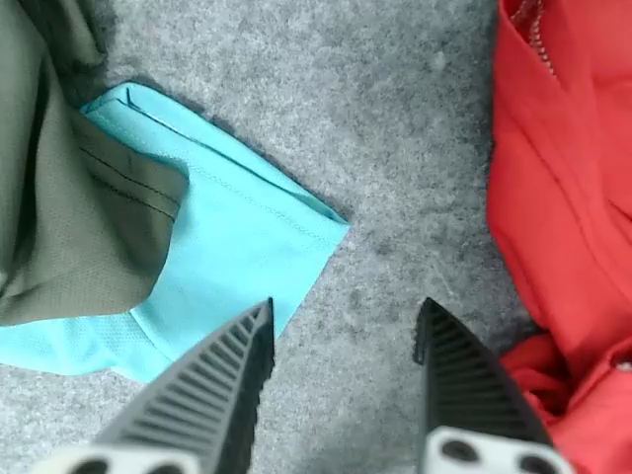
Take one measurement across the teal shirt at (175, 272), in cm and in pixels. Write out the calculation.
Real span ≈ 11.7 cm
Opposite edges: (135, 380), (228, 134)
Span in pixels = √((228 - 135)² + (380 - 134)²) = 263 px
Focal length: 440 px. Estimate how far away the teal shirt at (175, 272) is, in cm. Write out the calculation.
Distance = focal length · real span / span in pixels = 440 · 11.7 / 263 = 19.6 cm
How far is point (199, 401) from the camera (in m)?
0.09
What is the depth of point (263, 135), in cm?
18.5
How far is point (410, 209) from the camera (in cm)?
19.9
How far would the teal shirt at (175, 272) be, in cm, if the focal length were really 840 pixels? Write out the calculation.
Distance = focal length · real span / span in pixels = 840 · 11.7 / 263 = 37.4 cm
